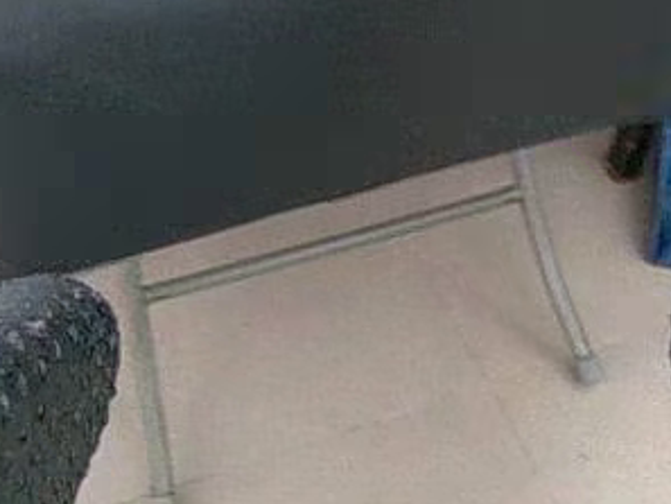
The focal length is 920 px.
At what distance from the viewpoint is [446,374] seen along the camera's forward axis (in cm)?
96.8

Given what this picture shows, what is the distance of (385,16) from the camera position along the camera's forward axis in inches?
9.99

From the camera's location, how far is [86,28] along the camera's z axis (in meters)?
0.229

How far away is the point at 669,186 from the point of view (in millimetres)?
1052

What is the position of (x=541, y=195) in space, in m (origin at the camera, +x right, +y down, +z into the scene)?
(0.255, -0.071, 1.132)

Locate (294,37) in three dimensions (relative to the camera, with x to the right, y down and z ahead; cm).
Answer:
(-1.1, -5.9, 24.9)

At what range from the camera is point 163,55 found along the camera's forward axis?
23.9 centimetres

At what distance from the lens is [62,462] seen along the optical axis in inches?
3.37

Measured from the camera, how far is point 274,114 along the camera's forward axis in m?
0.260

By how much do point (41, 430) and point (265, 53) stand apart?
0.183 meters

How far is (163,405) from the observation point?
3.069 ft

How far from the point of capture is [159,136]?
0.253 metres

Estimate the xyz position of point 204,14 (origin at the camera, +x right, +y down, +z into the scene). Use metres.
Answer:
(-0.034, -0.062, 0.237)

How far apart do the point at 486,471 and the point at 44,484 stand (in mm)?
862
